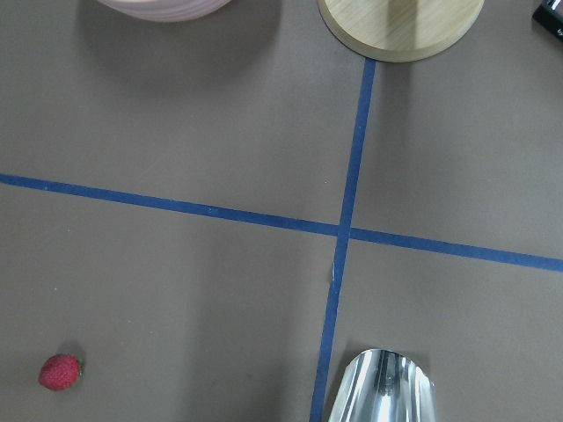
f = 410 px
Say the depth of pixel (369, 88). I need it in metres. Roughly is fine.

Depth: 0.37 meters.

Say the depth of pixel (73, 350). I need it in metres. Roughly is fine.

Depth: 0.38 meters.

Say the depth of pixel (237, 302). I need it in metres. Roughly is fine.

Depth: 0.37 meters.

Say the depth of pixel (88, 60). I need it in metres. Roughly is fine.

Depth: 0.40 meters.

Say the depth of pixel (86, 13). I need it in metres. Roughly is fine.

Depth: 0.40 meters.

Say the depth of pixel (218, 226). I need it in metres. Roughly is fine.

Depth: 0.37 meters.

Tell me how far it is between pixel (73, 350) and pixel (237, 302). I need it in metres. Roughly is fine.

Roughly 0.16 meters in a straight line.

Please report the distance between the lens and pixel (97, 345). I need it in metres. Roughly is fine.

It's about 0.38 meters away.

